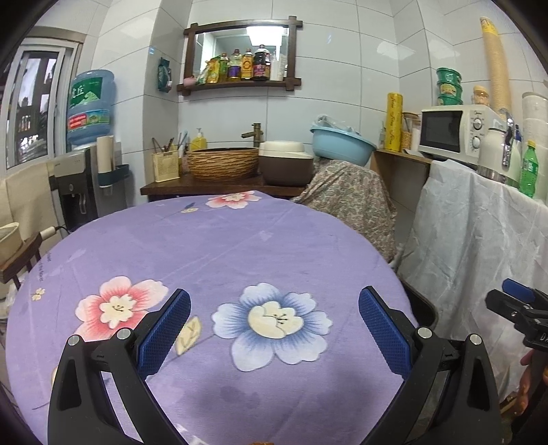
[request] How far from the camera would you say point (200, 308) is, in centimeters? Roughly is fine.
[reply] Approx. 24 cm
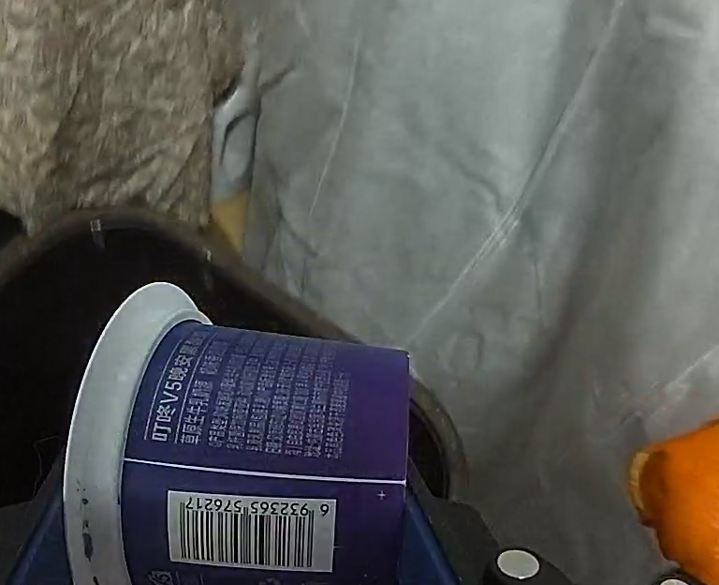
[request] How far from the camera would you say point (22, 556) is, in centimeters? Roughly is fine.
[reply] Approx. 7 cm
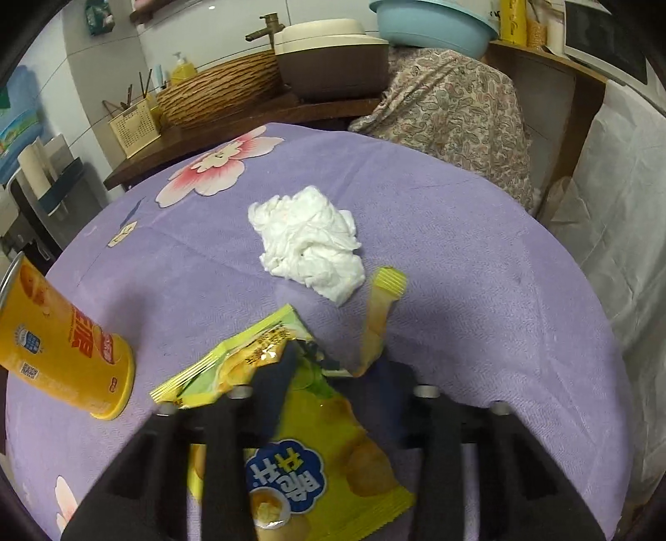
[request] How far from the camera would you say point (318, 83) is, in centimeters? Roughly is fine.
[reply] Approx. 40 cm
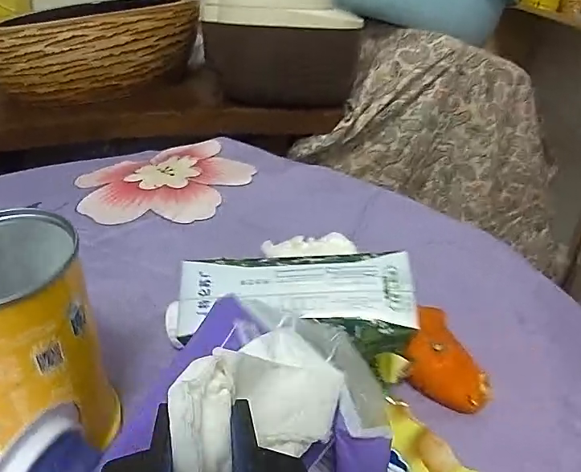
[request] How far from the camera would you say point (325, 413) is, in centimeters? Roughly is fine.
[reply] Approx. 13 cm
